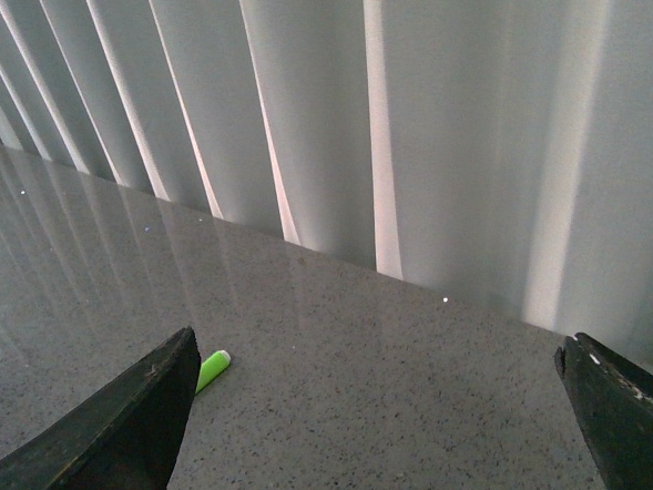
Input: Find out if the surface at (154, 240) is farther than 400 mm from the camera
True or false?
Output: True.
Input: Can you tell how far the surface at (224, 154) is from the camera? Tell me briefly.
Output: The depth of the surface at (224, 154) is 566 mm.
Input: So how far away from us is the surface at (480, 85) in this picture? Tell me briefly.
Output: The range from the camera to the surface at (480, 85) is 364 mm.
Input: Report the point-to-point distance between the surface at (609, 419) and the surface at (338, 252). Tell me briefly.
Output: The real-world distance between the surface at (609, 419) and the surface at (338, 252) is approximately 468 mm.
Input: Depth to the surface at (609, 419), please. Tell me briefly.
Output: From the viewpoint of this photo, the surface at (609, 419) is 81 mm away.
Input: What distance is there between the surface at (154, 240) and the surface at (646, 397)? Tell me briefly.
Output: The surface at (646, 397) lies at a distance from the surface at (154, 240) of about 632 mm.
